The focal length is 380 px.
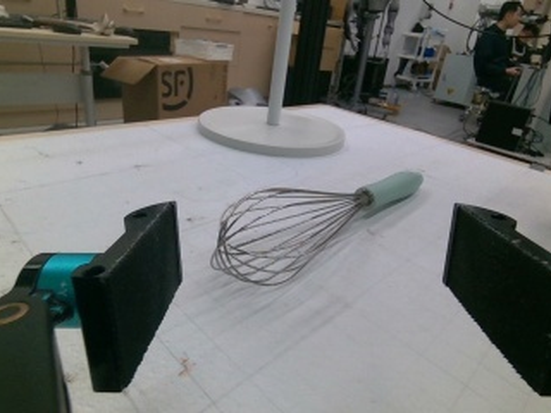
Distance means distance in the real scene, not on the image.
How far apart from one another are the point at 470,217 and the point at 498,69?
4087 mm

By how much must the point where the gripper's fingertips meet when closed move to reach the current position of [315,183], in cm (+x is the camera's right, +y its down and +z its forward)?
(3.2, -3.2, 28.1)

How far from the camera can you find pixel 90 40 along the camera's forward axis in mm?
1426

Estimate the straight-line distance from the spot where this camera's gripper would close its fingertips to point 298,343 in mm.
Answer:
105

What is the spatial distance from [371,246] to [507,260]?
0.215 m

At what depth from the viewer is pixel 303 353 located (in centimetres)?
19.1

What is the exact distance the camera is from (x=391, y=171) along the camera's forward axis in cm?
46.3

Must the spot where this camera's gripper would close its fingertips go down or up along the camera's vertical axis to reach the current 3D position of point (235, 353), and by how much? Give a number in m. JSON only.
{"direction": "down", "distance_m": 0.066}

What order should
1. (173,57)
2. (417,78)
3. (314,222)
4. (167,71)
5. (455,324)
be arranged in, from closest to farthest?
(455,324) → (314,222) → (167,71) → (173,57) → (417,78)

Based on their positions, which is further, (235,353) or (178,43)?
(178,43)

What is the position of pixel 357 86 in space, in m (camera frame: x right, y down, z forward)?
(0.793, -1.162, 3.621)

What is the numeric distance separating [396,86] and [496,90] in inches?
59.88

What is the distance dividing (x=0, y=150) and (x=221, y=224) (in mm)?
264

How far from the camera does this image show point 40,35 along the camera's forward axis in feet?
4.295

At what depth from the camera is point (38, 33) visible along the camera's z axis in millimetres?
1311

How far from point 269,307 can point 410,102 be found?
4.684m

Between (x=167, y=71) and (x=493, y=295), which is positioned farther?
(x=167, y=71)

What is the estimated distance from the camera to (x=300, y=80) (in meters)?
1.519

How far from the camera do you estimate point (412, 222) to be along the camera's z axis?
34.0 centimetres

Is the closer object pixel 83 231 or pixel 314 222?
pixel 83 231

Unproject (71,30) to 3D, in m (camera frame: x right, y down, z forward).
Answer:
(-0.807, -0.698, 1.471)

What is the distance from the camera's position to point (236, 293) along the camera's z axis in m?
0.225

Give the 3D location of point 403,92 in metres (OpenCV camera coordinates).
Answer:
(1.669, -1.491, 4.847)

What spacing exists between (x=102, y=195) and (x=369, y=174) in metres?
0.287

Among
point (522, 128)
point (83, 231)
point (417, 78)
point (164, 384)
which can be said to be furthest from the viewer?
point (417, 78)

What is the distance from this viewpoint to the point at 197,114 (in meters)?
2.005

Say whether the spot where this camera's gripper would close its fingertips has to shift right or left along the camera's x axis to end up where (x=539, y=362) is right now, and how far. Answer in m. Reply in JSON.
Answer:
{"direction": "right", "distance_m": 0.040}
